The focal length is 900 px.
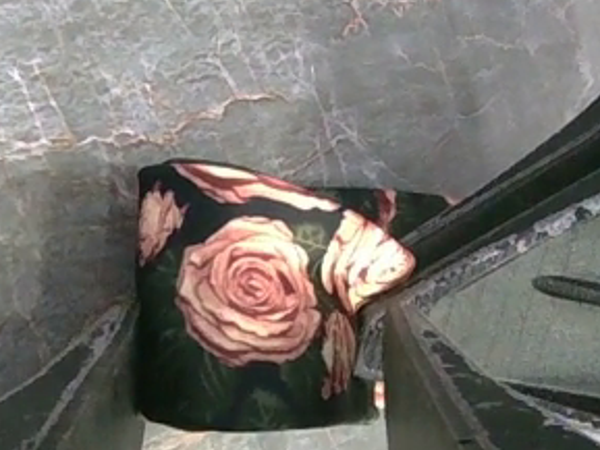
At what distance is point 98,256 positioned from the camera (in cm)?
14.9

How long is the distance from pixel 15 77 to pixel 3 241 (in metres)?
0.026

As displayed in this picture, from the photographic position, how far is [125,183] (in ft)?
0.505

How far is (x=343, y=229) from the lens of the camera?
14.2 centimetres

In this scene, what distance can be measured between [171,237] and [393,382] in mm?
41

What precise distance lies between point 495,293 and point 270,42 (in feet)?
0.221

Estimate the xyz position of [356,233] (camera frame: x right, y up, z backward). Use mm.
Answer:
(9, -1, -143)

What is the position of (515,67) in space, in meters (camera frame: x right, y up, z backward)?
(0.058, 0.043, -0.244)

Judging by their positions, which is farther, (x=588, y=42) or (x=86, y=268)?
(x=588, y=42)

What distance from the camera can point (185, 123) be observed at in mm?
164

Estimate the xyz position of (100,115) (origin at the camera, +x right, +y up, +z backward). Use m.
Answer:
(-0.034, 0.019, -0.151)

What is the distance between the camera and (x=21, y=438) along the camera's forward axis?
90 mm

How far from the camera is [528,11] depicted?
0.821ft

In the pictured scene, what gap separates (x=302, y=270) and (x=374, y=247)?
0.015 metres

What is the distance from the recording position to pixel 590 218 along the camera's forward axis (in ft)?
0.504

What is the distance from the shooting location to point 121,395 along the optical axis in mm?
123

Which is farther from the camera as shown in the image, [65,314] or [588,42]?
[588,42]

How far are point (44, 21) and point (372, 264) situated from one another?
66mm

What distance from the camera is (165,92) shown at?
161 millimetres

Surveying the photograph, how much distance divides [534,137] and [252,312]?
13.9 centimetres
